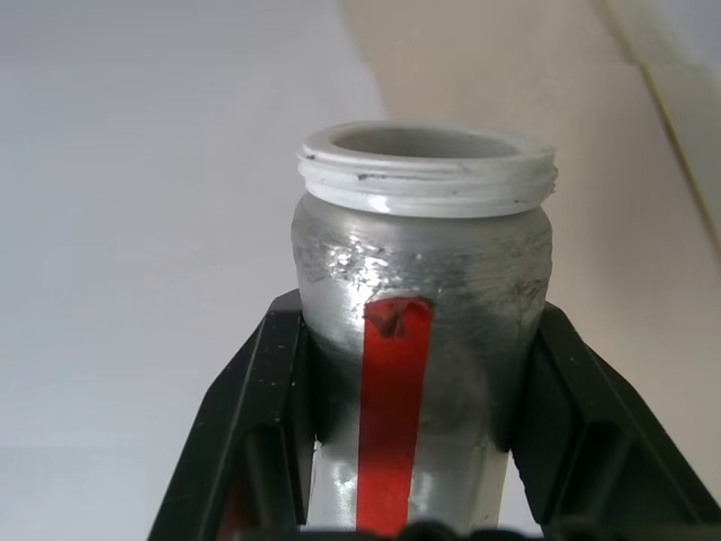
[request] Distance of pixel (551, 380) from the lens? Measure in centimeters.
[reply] 6.7 cm
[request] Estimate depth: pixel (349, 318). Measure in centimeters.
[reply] 6.5 cm
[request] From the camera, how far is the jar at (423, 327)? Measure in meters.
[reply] 0.061 m
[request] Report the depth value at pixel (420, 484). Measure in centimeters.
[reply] 7.4 cm
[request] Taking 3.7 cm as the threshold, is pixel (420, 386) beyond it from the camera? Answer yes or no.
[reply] yes
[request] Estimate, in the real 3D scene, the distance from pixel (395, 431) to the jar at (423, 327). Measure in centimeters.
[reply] 1.9 cm
